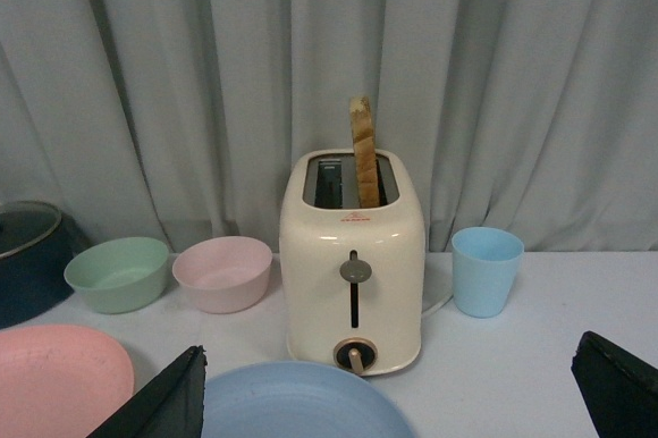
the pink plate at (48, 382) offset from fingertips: 0.285 metres to the left, 0.259 metres down, 0.231 metres forward
